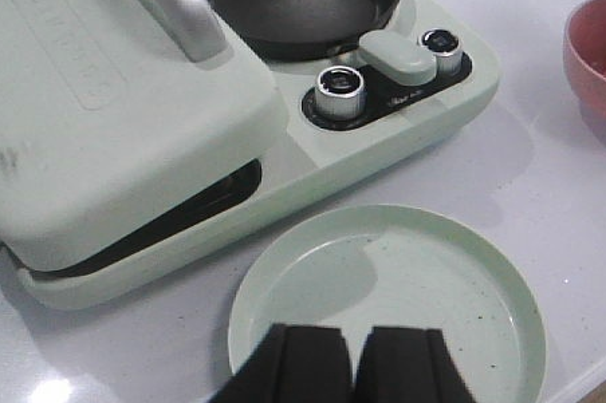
When the silver knob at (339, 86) and the lid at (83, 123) are slid together sideways, which edge of the lid makes contact, right or left? -> Right
Suppose the image is rotated so its right edge becomes the top edge. Would the lid be below or above the silver knob? -> Below
Scanned at equal distance, which of the silver knob or the pink bowl at (605, 23) would fill more pixels of a time-of-flight sensor's image? -> The pink bowl
Claim one: the pink bowl at (605, 23) is bigger than the silver knob. Claim two: the silver knob is bigger than the pink bowl at (605, 23). Which claim is false, claim two or claim one? -> Claim two
